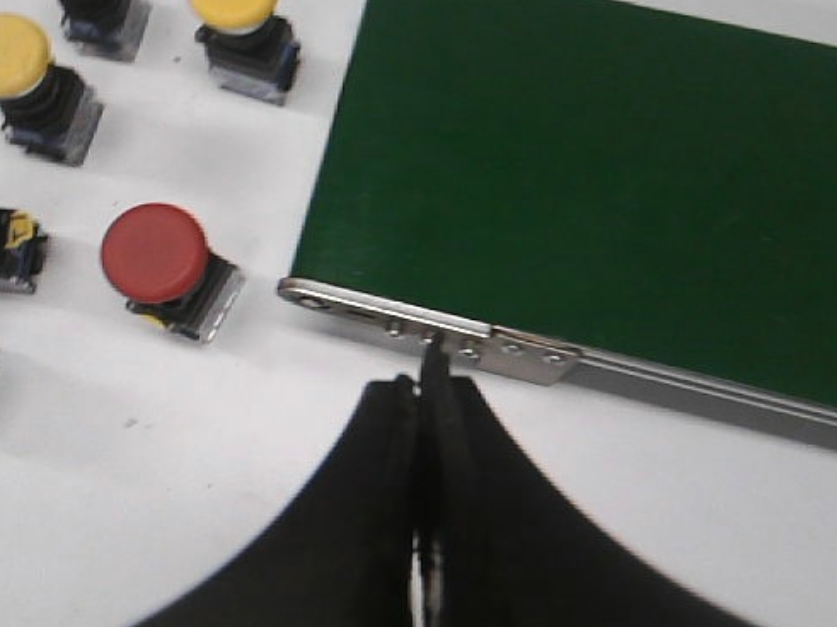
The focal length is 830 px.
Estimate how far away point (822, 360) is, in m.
0.305
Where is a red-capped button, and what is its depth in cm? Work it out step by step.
Position in the image: (157, 246)
Edges: (118, 290), (192, 217)
Span in the image = sqrt((192 - 118)^2 + (290 - 217)^2) = 104 px
Actual span ≈ 3.7 cm
Distance = focal length * actual span / span in the image = 830 * 3.7 / 104 = 29.5 cm
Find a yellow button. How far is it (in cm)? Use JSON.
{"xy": [0, 58], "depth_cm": 32.9}
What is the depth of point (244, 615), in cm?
6.1
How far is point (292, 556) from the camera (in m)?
0.071
